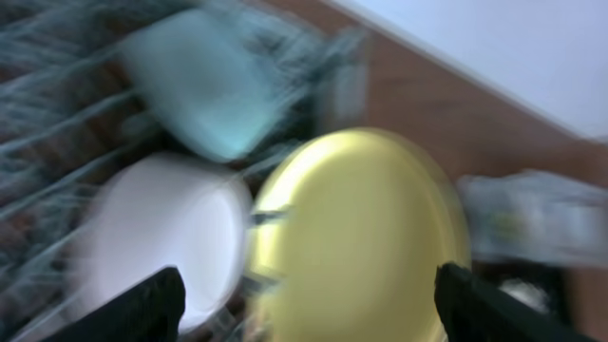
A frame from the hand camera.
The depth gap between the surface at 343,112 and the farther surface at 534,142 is 0.245 metres.
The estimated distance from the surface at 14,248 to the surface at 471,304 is 0.288 metres.
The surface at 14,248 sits 0.218 metres from the camera.
